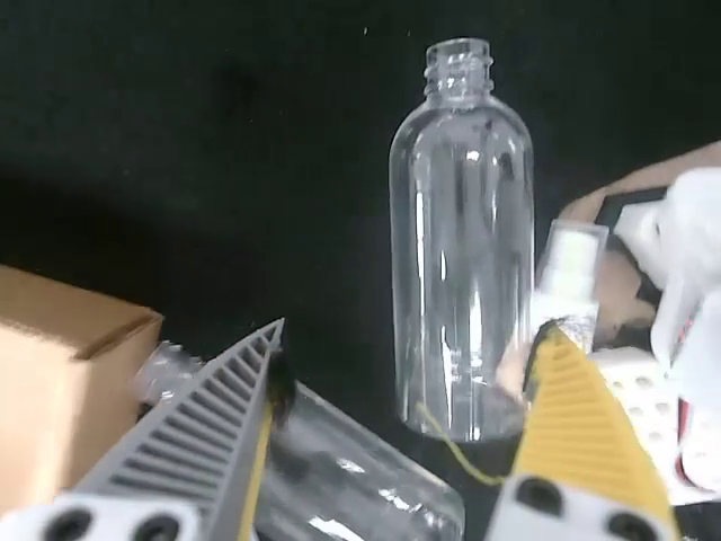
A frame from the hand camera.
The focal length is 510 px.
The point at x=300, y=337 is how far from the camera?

7.5 inches

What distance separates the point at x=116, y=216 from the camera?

7.5 inches

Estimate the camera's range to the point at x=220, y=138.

7.3 inches

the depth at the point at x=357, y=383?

7.5 inches

